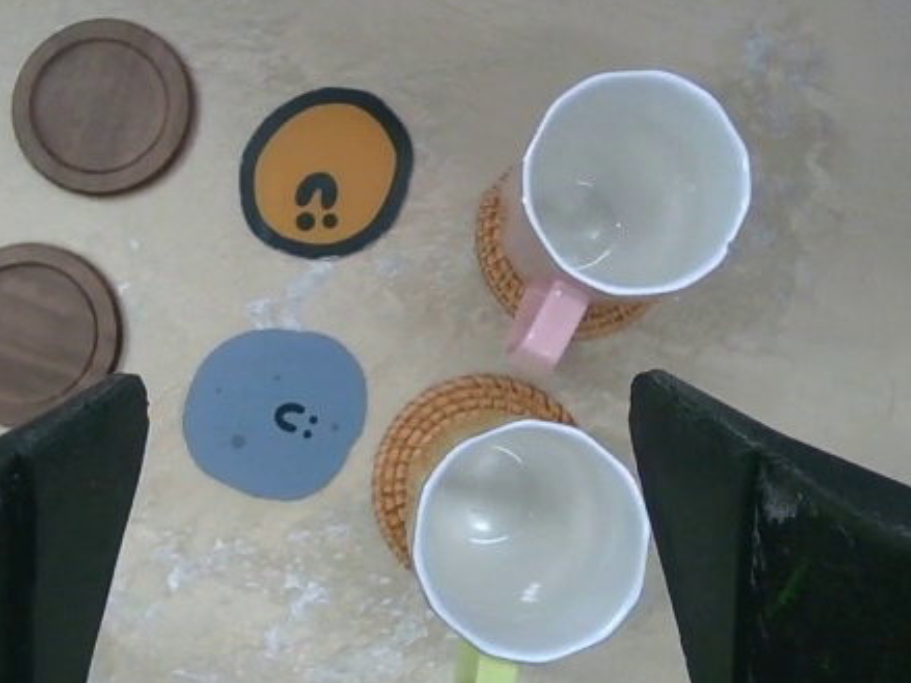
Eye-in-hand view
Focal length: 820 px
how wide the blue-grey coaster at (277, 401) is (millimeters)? Close to 83 mm.
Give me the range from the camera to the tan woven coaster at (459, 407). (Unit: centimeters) Close to 39.6 cm.
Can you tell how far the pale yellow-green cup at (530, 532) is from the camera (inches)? The camera is 14.9 in from the pale yellow-green cup at (530, 532).
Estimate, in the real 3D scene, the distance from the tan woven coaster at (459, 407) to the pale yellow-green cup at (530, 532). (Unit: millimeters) roughly 66 mm
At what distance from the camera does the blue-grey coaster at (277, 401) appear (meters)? The depth is 0.399 m.
